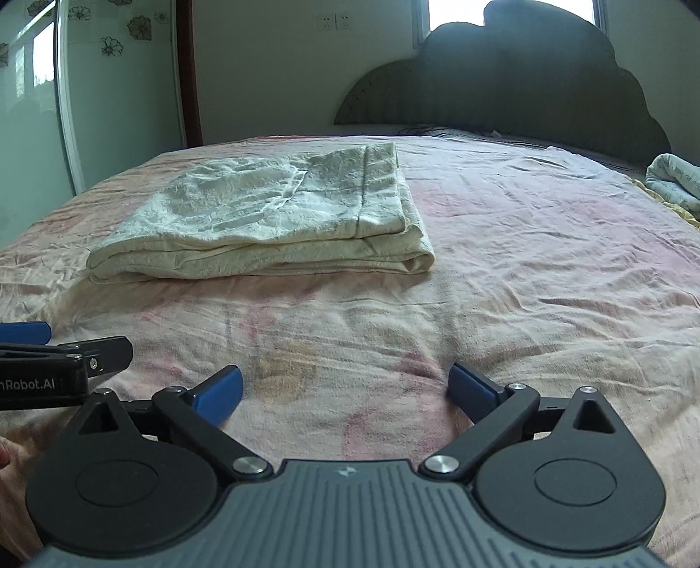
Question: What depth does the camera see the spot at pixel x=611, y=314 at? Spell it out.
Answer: sixteen centimetres

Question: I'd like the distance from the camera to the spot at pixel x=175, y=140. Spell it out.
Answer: one hundred thirty-two centimetres

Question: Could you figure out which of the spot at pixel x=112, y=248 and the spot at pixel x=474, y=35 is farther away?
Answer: the spot at pixel x=474, y=35

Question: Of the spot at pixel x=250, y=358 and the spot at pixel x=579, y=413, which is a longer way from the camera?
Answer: the spot at pixel x=250, y=358

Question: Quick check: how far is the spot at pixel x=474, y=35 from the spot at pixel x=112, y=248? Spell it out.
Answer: one hundred fifty-nine centimetres

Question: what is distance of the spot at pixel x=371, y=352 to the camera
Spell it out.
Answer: sixteen centimetres

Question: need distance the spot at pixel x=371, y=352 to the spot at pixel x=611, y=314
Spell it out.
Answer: sixteen centimetres

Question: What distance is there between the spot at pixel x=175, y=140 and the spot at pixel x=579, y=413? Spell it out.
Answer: one hundred seventy-four centimetres

